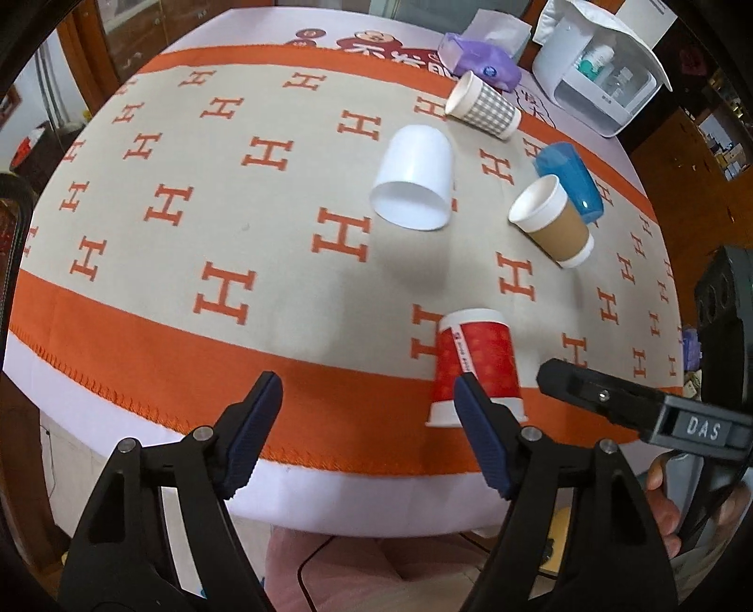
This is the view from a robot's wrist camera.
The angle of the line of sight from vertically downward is 20 degrees.
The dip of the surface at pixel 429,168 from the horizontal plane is 9 degrees.
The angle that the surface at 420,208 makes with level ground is 89 degrees.
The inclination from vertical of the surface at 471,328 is 53 degrees.
